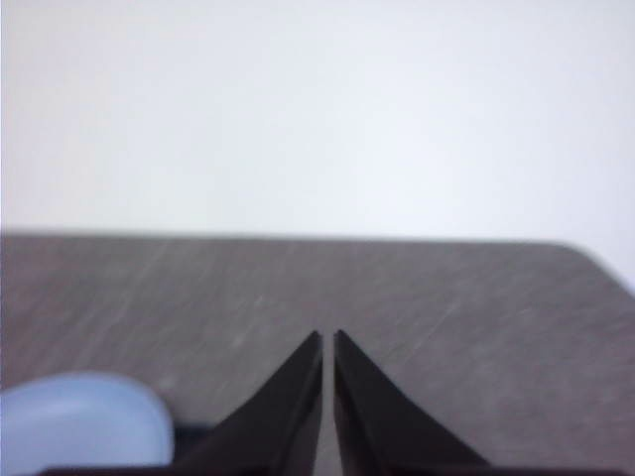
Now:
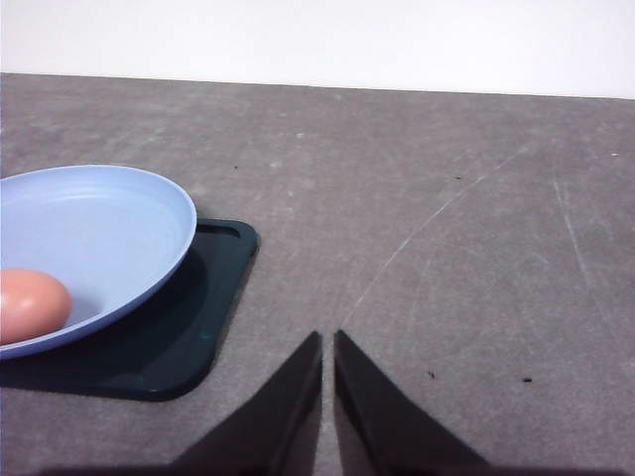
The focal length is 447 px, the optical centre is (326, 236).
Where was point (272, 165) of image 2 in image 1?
[236, 340]
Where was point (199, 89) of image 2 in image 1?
[164, 245]
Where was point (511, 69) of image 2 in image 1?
[437, 222]
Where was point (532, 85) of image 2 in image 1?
[455, 234]
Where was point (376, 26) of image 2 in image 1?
[322, 190]
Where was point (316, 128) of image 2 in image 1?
[273, 290]
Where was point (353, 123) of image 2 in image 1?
[306, 282]
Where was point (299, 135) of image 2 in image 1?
[258, 300]
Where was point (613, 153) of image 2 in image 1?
[524, 309]
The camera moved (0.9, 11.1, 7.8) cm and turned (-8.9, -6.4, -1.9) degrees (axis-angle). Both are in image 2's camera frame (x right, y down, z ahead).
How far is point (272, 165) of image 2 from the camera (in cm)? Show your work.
Match in image 1: (236, 340)
Lens distortion: small
With the camera's turn undone = (236, 340) rotated by (8.9, 6.4, 1.9) degrees = (286, 266)
Disparity in y = 266 - 165 = 101 px
Pixels from centre = 266 - 236 = 30 px
Depth = (focal length · move down - pixels from centre · move ahead) / disparity = (447 · 11.1 - 30 · 7.8) / 101 = (4961.7 - 234) / 101 = 4727.7 / 101 = 46.8 cm
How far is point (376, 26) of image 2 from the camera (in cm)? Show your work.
Match in image 1: (322, 190)
Lens distortion: small
With the camera's turn undone = (322, 190) rotated by (8.9, 6.4, 1.9) degrees = (376, 118)
Disparity in y = 118 - 26 = 92 px
Pixels from centre = 118 - 236 = -118 px
Depth = (focal length · move down - pixels from centre · move ahead) / disparity = (447 · 11.1 - (-118) · 7.8) / 92 = (4961.7 - (-920.4)) / 92 = 5882.1 / 92 = 63.9 cm
